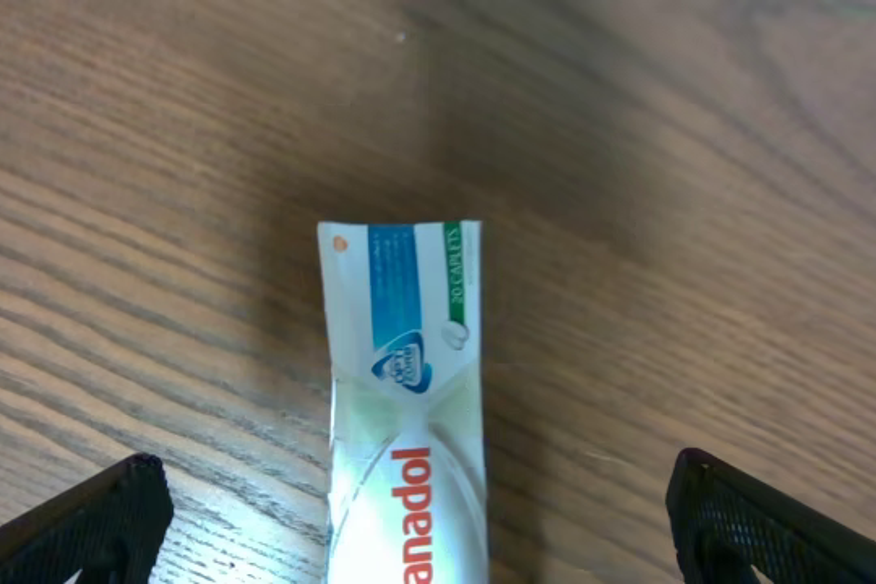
Q1. What would it take, sideways and vertically, for the arm to point at the white Panadol packet near [399, 268]? (Unit: cm) Just the number. Use signs: + is left and up.
A1. [0.1, 1.1]

Q2. How far does the hand have to reach forward to get level with the white Panadol packet near [399, 268]? (Unit: cm) Just the number.
A2. 7.1

